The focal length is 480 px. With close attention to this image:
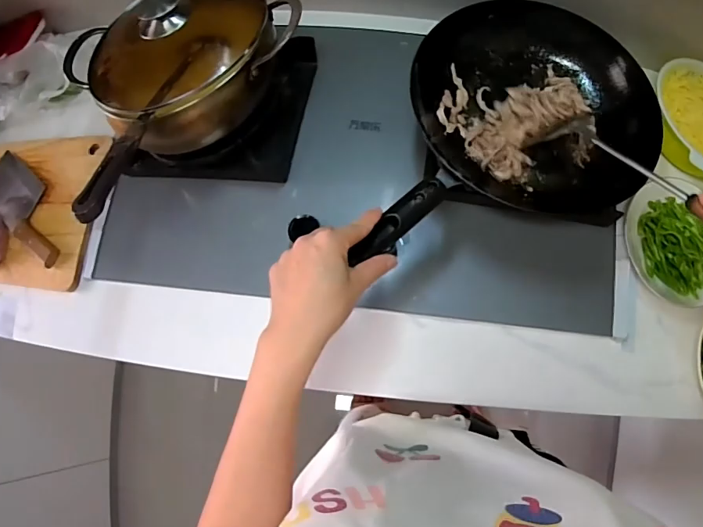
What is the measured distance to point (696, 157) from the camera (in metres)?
0.561

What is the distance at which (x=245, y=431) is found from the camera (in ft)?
1.235

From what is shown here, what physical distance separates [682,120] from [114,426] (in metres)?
1.741

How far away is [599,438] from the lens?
1451 mm

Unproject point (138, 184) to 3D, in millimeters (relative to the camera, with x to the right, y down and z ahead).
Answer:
(-334, -129, 691)

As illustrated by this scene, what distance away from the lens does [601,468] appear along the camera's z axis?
1262mm

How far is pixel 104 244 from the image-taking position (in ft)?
2.217

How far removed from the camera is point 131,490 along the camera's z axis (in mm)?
1462

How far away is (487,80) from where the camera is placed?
611mm

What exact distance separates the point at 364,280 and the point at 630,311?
40.7 centimetres

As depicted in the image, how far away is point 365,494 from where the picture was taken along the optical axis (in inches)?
11.51

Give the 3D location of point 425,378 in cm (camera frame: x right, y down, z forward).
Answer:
(9.4, 14.8, 60.6)

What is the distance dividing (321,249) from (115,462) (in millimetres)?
1433

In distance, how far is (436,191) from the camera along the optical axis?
491 millimetres

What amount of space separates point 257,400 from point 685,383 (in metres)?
0.590

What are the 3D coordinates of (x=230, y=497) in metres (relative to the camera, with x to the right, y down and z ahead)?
(-0.110, 0.188, 0.362)

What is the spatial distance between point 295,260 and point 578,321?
400 millimetres

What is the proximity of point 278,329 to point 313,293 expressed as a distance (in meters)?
0.042
